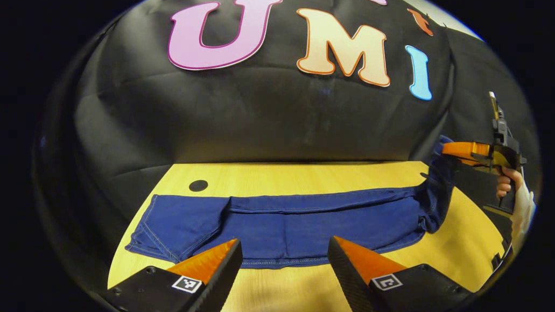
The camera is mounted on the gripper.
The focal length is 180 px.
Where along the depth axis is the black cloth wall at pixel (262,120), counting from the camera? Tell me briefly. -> The black cloth wall at pixel (262,120) has a depth from the camera of 0.482 m.
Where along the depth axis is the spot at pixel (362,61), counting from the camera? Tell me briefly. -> The spot at pixel (362,61) has a depth from the camera of 0.413 m.
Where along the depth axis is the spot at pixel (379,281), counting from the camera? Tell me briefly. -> The spot at pixel (379,281) has a depth from the camera of 0.052 m.
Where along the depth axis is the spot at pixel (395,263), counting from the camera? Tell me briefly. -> The spot at pixel (395,263) has a depth from the camera of 0.071 m.
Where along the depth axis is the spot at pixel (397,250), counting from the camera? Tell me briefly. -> The spot at pixel (397,250) has a depth from the camera of 0.242 m.
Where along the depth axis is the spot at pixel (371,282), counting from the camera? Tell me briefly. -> The spot at pixel (371,282) has a depth from the camera of 0.056 m.
